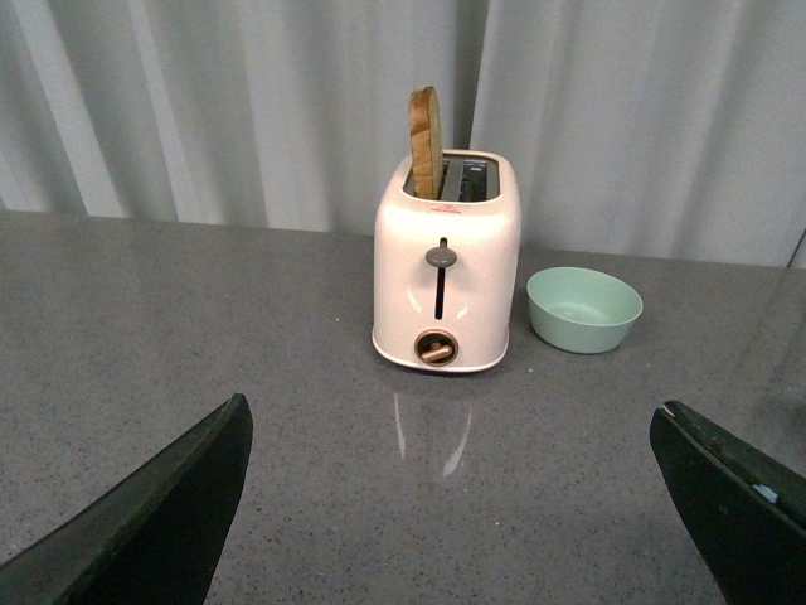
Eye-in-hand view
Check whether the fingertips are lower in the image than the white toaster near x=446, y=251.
yes

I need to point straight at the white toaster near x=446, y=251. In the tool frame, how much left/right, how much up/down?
26 mm right; 87 mm down

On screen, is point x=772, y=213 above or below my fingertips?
above

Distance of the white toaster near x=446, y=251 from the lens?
390 mm

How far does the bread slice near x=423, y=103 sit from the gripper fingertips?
396 mm

